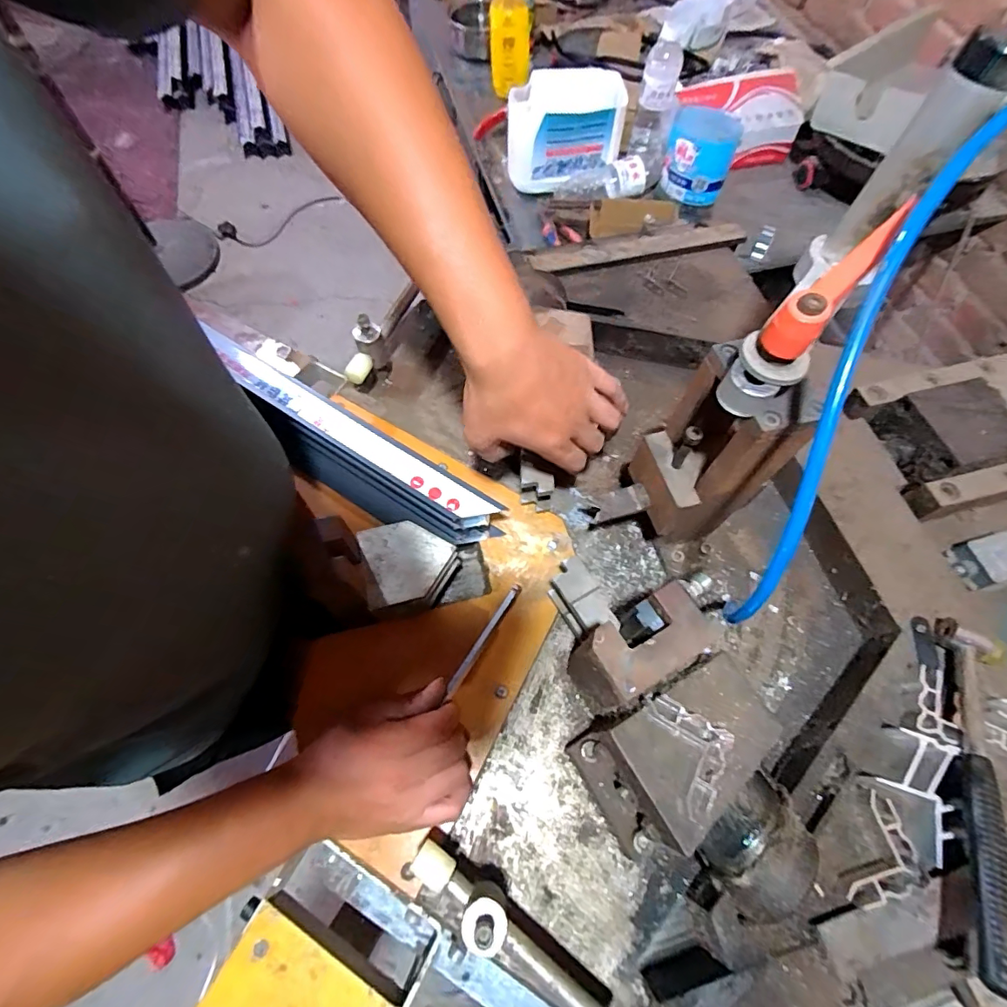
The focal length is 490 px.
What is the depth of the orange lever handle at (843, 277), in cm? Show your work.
Edges: (912, 197), (779, 362)
Actual size ≈ 11.6 cm
Size in the image = √((912 - 779)² + (362 - 197)²) = 212 px
Distance = focal length × actual size / size in the image = 490 × 11.6 / 212 = 26.8 cm
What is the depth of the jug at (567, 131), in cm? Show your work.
Edges: (553, 68), (553, 193)
Actual size ≈ 23.2 cm
Size in the image = 193 - 68 = 125 px
Distance = focal length × actual size / size in the image = 490 × 23.2 / 125 = 90.9 cm
